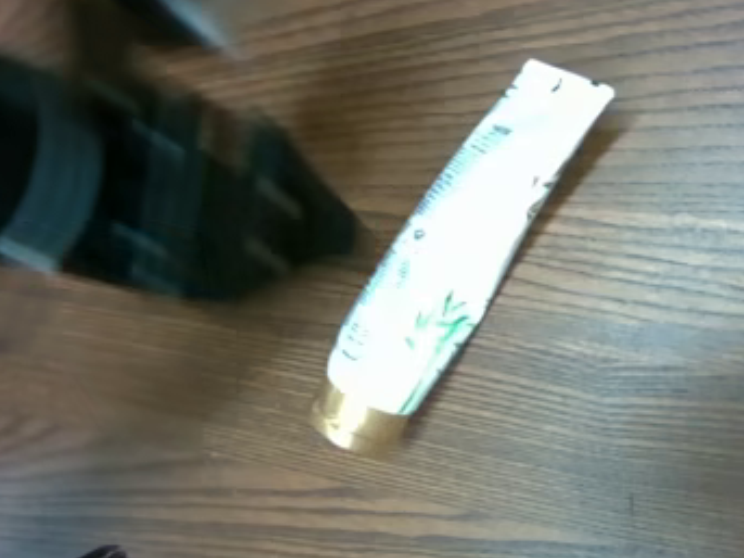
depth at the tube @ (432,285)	13 in
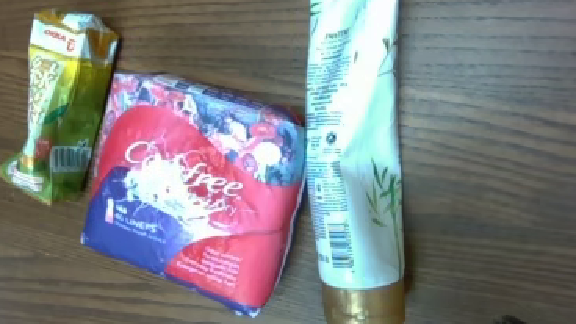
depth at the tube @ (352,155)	11 in
